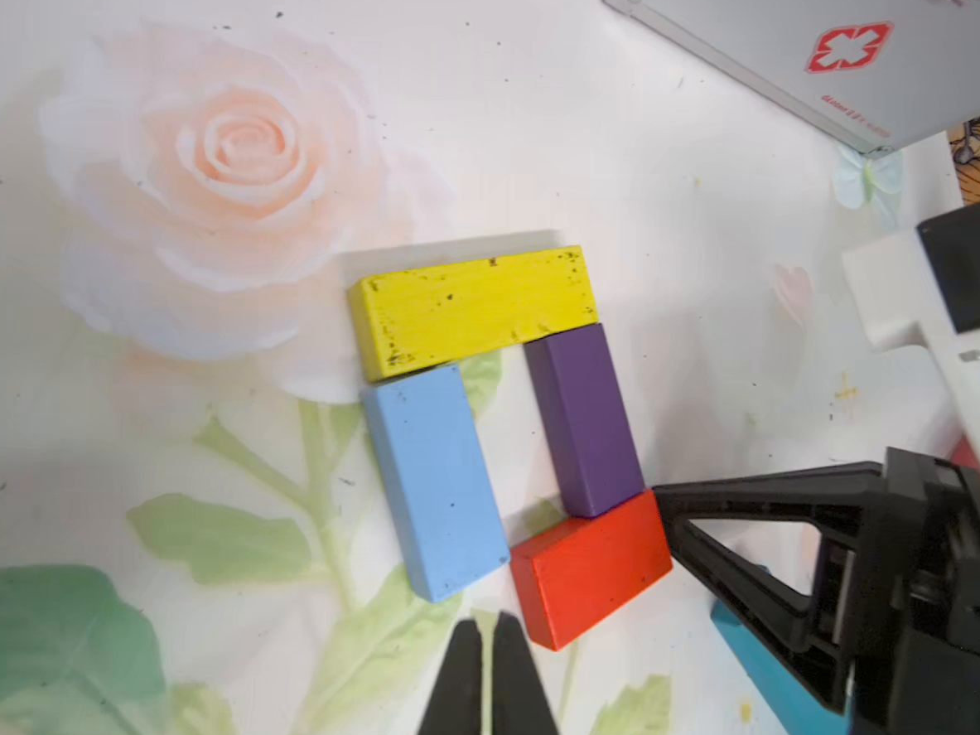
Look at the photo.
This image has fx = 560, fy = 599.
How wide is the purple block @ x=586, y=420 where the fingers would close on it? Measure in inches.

A gripper closing on the purple block @ x=586, y=420 needs an opening of about 1.2 in.

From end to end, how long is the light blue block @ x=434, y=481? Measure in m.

The true length of the light blue block @ x=434, y=481, not its pixel size, is 0.061 m.

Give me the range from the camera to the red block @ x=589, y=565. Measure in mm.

From where the picture was taken, the red block @ x=589, y=565 is about 191 mm away.

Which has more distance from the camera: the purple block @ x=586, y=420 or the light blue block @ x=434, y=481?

Of the light blue block @ x=434, y=481 and the purple block @ x=586, y=420, the camera is farther from the purple block.

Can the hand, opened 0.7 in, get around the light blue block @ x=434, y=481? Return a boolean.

false

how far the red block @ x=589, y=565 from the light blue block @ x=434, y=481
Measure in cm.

The distance from the red block @ x=589, y=565 to the light blue block @ x=434, y=481 is 6.5 cm.

